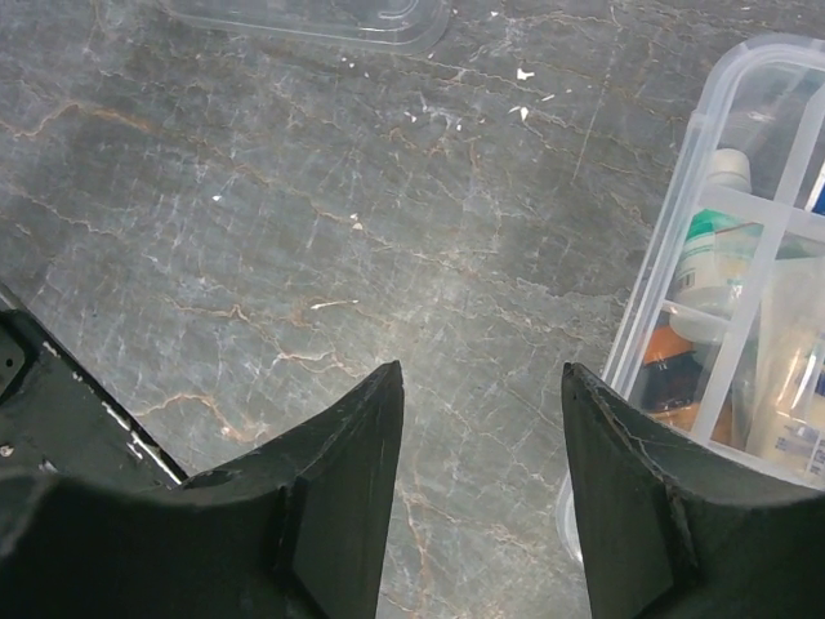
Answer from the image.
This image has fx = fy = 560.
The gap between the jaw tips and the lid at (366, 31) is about 0.314 meters.
